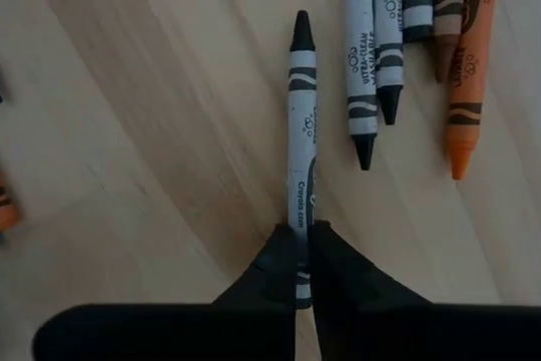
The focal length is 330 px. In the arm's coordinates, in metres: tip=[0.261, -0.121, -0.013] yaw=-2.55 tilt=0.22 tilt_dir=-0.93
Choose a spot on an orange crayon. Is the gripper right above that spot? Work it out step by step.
Orange crayon: pixel (466, 90)
Where the gripper would land: (300, 237)
Gap right in the picture ~ 0.046 m
Gap up in the picture ~ 0.046 m
Picture right, in the arm's axes = (cos(yaw), sin(yaw)) = (cos(-2.55), sin(-2.55)) = (-0.830, -0.558)
Picture up, in the arm's axes = (-sin(yaw), cos(yaw)) = (0.558, -0.830)
Move = gap right * picture right + gap up * picture up = 0.046 * (-0.830, -0.558) + 0.046 * (0.558, -0.830) = (-0.013, -0.064) m
New position = tip + move = (0.261, -0.121) + (-0.013, -0.064) = (0.248, -0.185) m
Length of the move = sqrt((-0.013)**2 + (-0.064)**2) = 0.065 m
Lined up (within 0.02 m)? 0.065 >= 0.02, so no
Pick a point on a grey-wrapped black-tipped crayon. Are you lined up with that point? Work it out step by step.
Grey-wrapped black-tipped crayon: pixel (302, 130)
Where the gripper would land: (300, 237)
Gap right in the picture ~ -0.001 m
Gap up in the picture ~ 0.036 m
Picture right, in the arm's axes = (cos(yaw), sin(yaw)) = (cos(-2.55), sin(-2.55)) = (-0.830, -0.558)
Picture up, in the arm's axes = (-sin(yaw), cos(yaw)) = (0.558, -0.830)
Move = gap right * picture right + gap up * picture up = -0.001 * (-0.830, -0.558) + 0.036 * (0.558, -0.830) = (0.021, -0.029) m
New position = tip + move = (0.261, -0.121) + (0.021, -0.029) = (0.282, -0.150) m
Length of the move = sqrt(0.021**2 + (-0.029)**2) = 0.036 m
Lined up (within 0.02 m)? 0.036 >= 0.02, so no
